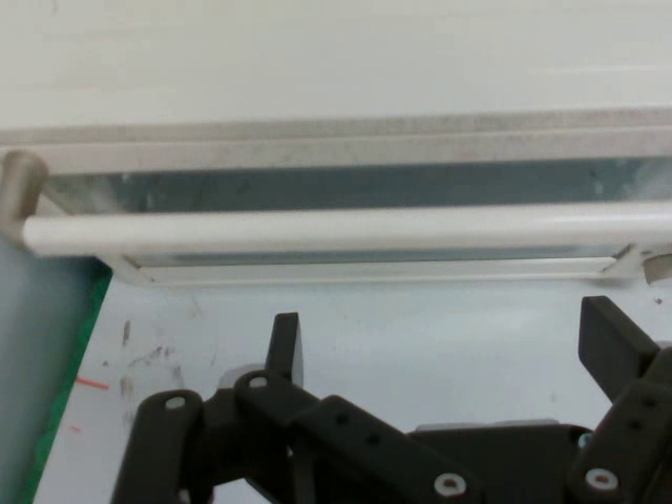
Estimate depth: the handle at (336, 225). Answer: Approximately 0.317 meters.
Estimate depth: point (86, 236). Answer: Approximately 0.323 meters.
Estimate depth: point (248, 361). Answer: Approximately 0.606 meters.
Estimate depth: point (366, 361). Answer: Approximately 0.598 meters.
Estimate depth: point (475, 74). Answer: Approximately 0.312 meters.
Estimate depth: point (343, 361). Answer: Approximately 0.599 meters.
